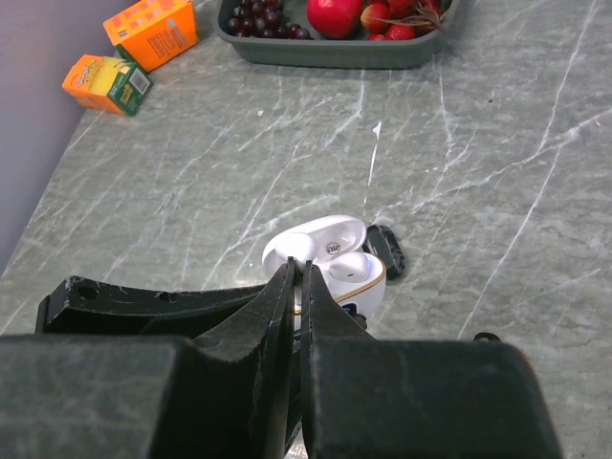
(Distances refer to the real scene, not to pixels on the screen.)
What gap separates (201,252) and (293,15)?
409 mm

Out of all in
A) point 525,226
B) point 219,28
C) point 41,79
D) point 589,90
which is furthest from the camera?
point 41,79

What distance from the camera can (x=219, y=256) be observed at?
0.48 m

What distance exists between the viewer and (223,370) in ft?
0.14

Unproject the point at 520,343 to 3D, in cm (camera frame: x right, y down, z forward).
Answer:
(21.0, 11.7, 37.7)

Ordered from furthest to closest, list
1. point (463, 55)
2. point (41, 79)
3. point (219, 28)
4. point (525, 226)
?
1. point (41, 79)
2. point (219, 28)
3. point (463, 55)
4. point (525, 226)

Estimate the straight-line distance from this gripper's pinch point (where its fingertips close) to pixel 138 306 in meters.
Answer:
0.07

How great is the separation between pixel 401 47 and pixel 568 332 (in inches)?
14.86

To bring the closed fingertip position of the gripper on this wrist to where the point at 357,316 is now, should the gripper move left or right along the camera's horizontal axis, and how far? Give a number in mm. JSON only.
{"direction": "right", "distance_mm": 26}

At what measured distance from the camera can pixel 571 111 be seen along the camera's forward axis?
1.505 ft

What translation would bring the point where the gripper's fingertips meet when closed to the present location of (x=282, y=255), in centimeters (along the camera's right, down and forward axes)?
(-0.8, -0.6, 2.0)

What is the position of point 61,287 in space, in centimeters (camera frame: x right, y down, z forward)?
(-10.0, 2.4, 14.8)

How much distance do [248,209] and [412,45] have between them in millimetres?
298

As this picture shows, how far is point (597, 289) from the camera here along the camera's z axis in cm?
38.1

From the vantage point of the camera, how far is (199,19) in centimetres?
67.1

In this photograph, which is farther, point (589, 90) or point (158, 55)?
point (158, 55)

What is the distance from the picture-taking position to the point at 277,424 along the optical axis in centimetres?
8.0

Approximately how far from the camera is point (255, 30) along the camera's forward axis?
1.850 ft

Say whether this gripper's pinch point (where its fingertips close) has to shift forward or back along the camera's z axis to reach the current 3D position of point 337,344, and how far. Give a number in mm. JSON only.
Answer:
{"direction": "back", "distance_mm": 115}

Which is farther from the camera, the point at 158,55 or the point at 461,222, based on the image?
the point at 158,55

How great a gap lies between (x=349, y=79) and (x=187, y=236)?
0.32 meters

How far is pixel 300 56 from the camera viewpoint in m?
0.55

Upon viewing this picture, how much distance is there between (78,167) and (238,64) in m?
0.30

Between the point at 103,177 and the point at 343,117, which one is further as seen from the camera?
the point at 103,177

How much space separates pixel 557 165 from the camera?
437 mm

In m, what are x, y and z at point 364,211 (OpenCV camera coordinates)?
(0.064, -0.020, 0.466)

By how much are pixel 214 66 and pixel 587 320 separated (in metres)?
0.62
